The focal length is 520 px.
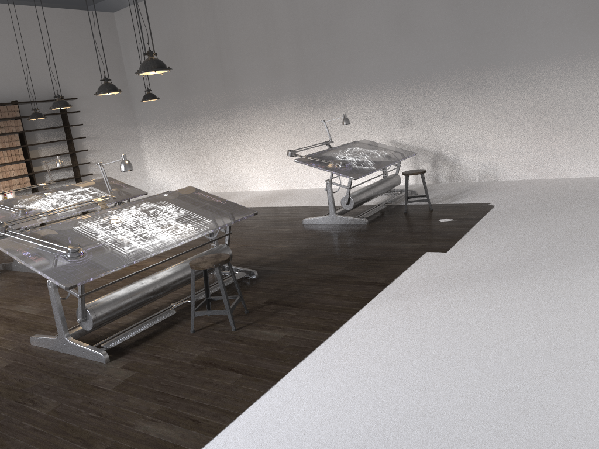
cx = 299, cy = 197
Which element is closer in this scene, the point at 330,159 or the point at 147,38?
the point at 330,159

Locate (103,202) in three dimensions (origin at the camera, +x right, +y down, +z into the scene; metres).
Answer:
(-1.78, 0.05, 4.71)

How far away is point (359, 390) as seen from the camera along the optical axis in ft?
9.30

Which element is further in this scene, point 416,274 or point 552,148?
point 552,148

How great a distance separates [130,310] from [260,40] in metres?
7.07

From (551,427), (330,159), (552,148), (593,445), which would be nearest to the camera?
(593,445)

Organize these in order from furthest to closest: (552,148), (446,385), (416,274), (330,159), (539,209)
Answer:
1. (552,148)
2. (330,159)
3. (539,209)
4. (416,274)
5. (446,385)

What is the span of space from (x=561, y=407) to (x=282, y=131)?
8.19m

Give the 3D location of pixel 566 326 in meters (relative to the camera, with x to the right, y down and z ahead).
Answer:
(1.65, 0.80, 3.20)

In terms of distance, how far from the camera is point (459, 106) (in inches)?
322

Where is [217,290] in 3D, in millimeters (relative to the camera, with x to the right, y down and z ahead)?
(-761, 871, 4828)

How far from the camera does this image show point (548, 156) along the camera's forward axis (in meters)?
7.62

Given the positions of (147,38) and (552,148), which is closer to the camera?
(552,148)

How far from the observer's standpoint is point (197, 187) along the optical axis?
38.6 feet

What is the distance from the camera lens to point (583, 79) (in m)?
7.16

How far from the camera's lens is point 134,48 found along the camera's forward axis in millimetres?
11896

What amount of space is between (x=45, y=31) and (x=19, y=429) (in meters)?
9.75

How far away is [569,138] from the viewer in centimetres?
742

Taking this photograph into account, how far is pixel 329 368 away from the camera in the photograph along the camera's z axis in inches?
123

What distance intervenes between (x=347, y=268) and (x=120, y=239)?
2.07 m

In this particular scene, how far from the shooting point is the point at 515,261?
4.45 metres

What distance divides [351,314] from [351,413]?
124cm

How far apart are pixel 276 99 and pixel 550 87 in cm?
482
